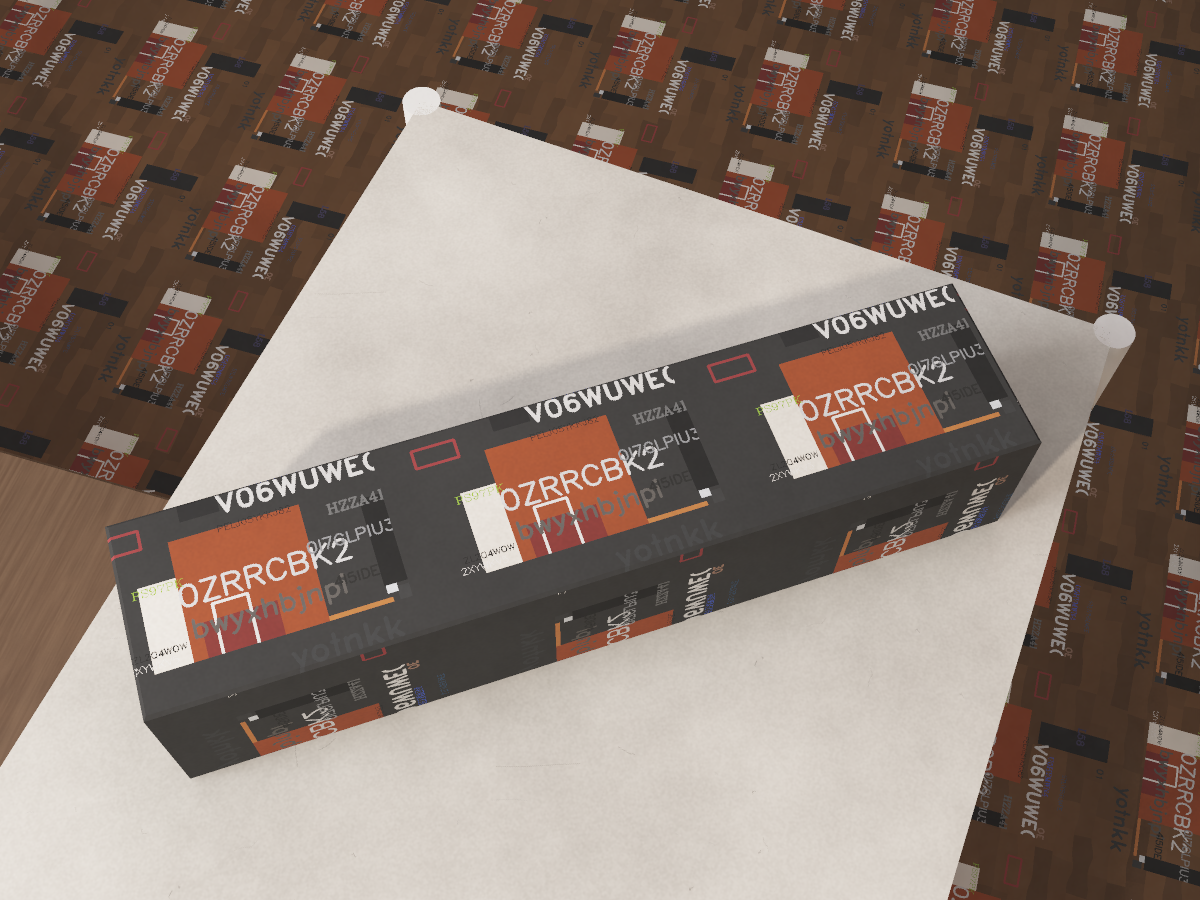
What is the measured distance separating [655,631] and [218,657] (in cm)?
10.0

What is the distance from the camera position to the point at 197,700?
0.284 metres

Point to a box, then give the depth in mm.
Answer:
(561, 527), 303 mm

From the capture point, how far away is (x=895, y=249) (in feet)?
5.612

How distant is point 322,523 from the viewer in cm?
30.3

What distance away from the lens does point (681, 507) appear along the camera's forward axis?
1.003ft

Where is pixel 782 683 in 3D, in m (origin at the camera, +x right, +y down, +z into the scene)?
(0.041, 0.053, 0.329)

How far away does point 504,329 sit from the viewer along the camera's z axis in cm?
37.5

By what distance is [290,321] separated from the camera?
376 mm

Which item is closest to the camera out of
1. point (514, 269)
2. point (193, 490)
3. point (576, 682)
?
point (576, 682)

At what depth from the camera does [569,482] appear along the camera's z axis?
0.308 meters

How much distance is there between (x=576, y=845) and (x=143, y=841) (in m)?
0.093

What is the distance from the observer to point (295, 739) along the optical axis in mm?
317

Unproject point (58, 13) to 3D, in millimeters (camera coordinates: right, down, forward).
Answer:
(-701, -565, 1881)

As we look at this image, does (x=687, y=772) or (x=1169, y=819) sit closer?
(x=687, y=772)

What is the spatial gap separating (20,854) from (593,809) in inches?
4.82

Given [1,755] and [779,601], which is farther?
[1,755]

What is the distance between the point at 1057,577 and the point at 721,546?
128.9cm
